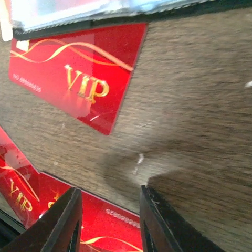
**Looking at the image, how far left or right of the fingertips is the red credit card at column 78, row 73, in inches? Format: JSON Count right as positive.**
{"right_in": -0.7}

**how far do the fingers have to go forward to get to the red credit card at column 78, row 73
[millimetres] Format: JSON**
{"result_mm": 35}

